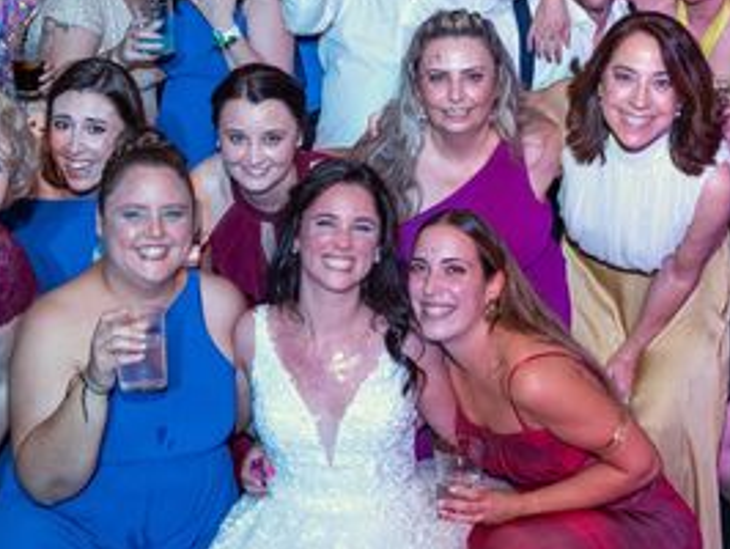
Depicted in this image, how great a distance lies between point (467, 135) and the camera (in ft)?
10.5

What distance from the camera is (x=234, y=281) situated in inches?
125

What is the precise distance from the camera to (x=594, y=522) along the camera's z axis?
2673 mm

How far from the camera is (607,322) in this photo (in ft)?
10.8

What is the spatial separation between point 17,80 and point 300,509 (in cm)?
129

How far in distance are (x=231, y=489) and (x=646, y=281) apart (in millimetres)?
1036

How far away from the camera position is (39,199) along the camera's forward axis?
3.21 metres

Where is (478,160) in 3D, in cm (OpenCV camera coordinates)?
(26, -26, 322)

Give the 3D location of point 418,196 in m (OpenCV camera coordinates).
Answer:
(0.12, -0.18, 3.22)

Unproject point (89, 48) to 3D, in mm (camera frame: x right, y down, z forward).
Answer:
(-726, -596, 3683)

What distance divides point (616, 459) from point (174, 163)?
1001mm

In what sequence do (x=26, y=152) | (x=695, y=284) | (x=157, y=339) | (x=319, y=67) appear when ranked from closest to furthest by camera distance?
(x=157, y=339)
(x=26, y=152)
(x=695, y=284)
(x=319, y=67)

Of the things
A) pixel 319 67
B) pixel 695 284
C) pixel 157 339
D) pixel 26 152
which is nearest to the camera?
pixel 157 339

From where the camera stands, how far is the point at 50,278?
3.16m

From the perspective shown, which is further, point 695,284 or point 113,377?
point 695,284

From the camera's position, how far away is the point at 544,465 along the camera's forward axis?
2.73 m

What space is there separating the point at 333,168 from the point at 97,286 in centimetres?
51

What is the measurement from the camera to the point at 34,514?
264 cm

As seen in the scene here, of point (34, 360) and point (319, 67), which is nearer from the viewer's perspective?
point (34, 360)

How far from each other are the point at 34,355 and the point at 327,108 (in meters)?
1.55

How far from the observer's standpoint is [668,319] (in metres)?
3.12

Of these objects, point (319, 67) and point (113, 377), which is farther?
point (319, 67)

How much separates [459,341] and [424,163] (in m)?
0.61
